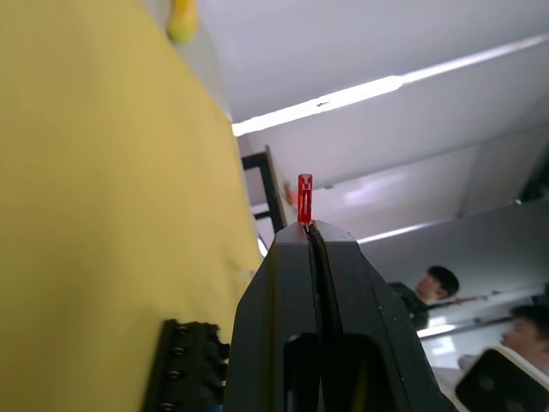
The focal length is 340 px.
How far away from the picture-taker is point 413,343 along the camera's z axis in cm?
5.7

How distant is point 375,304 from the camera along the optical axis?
6.2 cm

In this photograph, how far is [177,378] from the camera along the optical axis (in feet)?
0.63

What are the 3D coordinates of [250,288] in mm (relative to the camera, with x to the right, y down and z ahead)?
(-4, 17, 69)

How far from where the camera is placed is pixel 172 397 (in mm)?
180

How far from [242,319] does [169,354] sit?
0.539 ft

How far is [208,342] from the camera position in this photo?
0.21 m

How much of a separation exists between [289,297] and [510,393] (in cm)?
20.9

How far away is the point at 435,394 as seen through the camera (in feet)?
0.17

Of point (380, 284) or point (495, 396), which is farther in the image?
point (495, 396)

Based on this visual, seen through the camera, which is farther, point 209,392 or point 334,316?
point 209,392

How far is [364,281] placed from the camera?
0.219ft

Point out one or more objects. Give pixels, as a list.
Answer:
- white ceiling (344, 42)

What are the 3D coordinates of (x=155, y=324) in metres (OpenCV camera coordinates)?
(-0.072, 0.074, 0.210)

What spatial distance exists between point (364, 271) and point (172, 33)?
51.6 centimetres

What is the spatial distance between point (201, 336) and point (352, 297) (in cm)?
17.3

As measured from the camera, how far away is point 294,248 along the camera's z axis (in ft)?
0.24
